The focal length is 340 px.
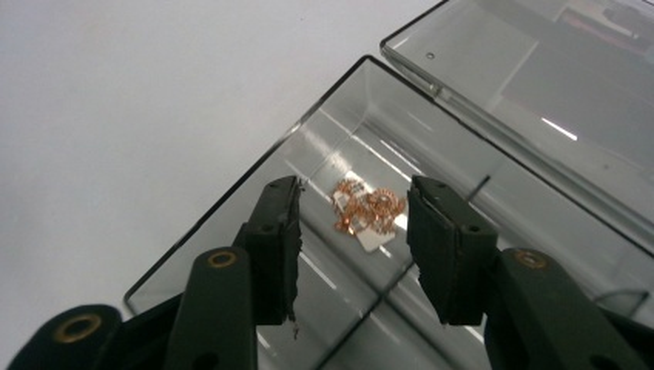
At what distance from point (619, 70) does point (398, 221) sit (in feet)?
0.41

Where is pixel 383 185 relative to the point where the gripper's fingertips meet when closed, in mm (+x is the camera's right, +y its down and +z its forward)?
(17, -6, 40)

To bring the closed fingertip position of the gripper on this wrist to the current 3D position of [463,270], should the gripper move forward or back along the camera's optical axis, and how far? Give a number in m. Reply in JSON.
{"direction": "back", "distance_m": 0.042}

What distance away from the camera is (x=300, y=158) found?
140mm

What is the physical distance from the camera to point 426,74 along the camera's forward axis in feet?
0.54

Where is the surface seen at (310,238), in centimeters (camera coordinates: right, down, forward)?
(-0.7, 2.4, 15.1)

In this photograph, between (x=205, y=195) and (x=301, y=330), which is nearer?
(x=301, y=330)

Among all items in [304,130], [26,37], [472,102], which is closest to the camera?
[304,130]

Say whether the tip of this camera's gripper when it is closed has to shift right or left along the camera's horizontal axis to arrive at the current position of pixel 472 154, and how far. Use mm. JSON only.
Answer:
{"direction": "right", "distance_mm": 49}

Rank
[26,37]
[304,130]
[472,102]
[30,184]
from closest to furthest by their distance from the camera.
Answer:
[304,130] < [472,102] < [30,184] < [26,37]

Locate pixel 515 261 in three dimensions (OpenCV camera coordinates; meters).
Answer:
(0.038, 0.016, 0.067)

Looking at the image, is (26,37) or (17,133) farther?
(26,37)

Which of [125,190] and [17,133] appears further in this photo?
[17,133]

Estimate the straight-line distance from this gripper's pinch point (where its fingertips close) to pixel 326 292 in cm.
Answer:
5.2

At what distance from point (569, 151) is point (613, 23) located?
7.2 cm

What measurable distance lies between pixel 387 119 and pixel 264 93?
68 mm

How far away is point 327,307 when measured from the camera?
0.468 ft

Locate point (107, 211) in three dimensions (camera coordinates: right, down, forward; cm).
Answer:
(-11.4, 1.4, 17.3)

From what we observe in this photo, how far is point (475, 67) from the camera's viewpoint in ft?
0.54

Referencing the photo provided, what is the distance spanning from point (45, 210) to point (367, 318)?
17.7cm

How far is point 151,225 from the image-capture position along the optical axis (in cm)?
16.7

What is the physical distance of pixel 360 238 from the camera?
5.81 inches

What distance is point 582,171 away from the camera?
0.14m

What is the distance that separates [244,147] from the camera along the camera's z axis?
0.17 m

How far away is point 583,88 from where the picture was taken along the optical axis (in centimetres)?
15.5

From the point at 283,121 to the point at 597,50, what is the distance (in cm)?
15.6

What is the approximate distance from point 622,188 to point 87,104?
27.5cm
